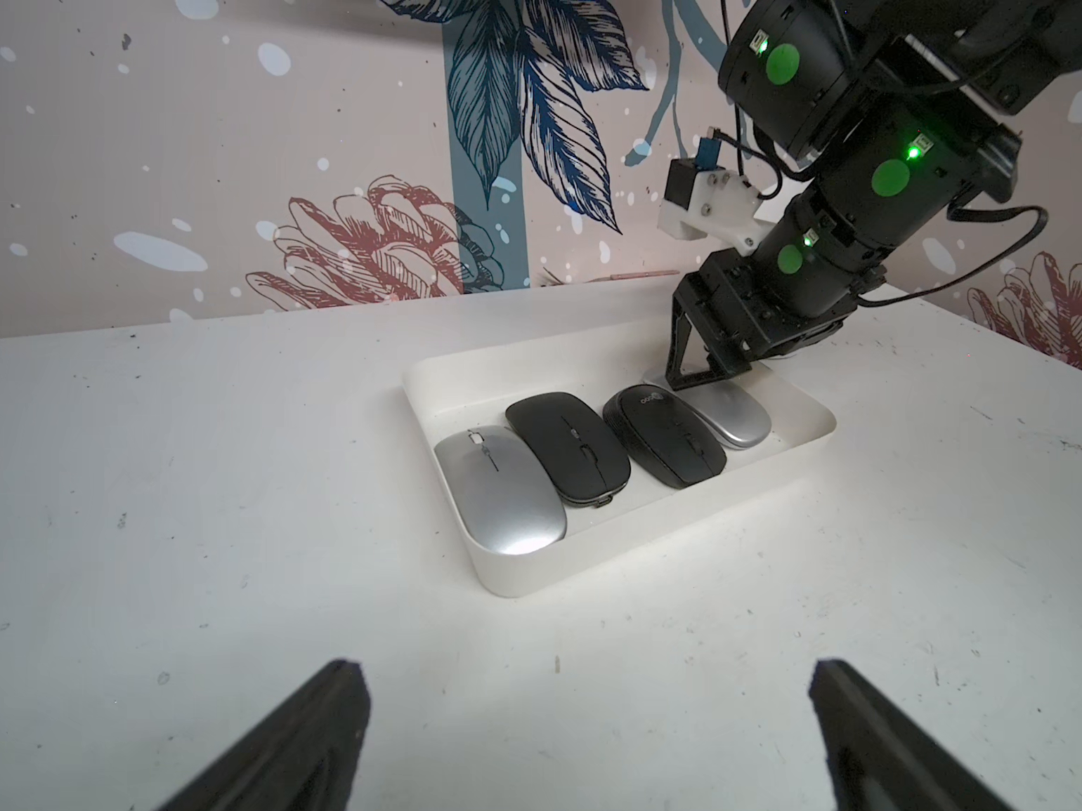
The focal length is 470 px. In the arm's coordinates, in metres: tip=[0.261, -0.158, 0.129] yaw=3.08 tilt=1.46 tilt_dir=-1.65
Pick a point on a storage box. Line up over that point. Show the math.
Storage box: at (654, 539)
Spot straight below the gripper: below the image
Offset right in the image ≈ 0.049 m
Offset up in the image ≈ 0.148 m
Image right, in the arm's axes = (cos(yaw), sin(yaw)) = (cos(3.08), sin(3.08)) = (-0.998, 0.062)
Image up, in the arm's axes = (-sin(yaw), cos(yaw)) = (-0.062, -0.998)
Move = offset right × image right + offset up × image up = 0.049 × (-0.998, 0.062) + 0.148 × (-0.062, -0.998) = (-0.058, -0.145) m
Goal = tip + move = (0.261, -0.158) + (-0.058, -0.145) = (0.203, -0.303) m
Length of the move = √((-0.058)² + (-0.145)²) = 0.156 m
Lined up before moving (within 0.02 m)? 0.156 ≥ 0.02, so no
